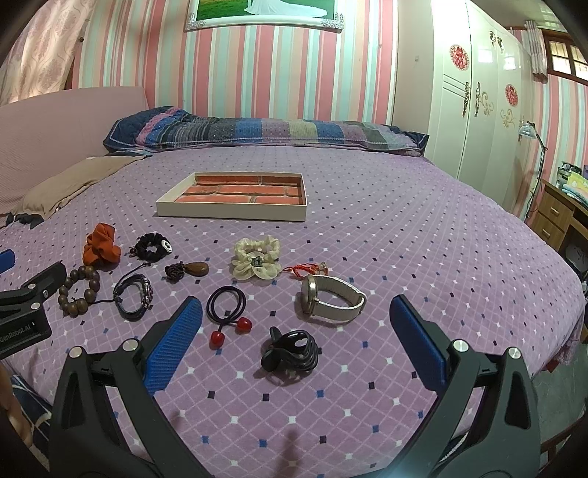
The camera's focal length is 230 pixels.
Operator: Which of the spot at (265, 338) and the spot at (225, 106) is at the front, depth-wise? Reply in plain English.
Robot: Going with the spot at (265, 338).
Operator: Which of the spot at (231, 303) and the spot at (339, 105) is at the front, depth-wise? Reply in plain English.
Robot: Going with the spot at (231, 303).
Operator: Which of the spot at (254, 115) and the spot at (264, 385) is at the front, depth-wise? Reply in plain English.
Robot: Going with the spot at (264, 385).
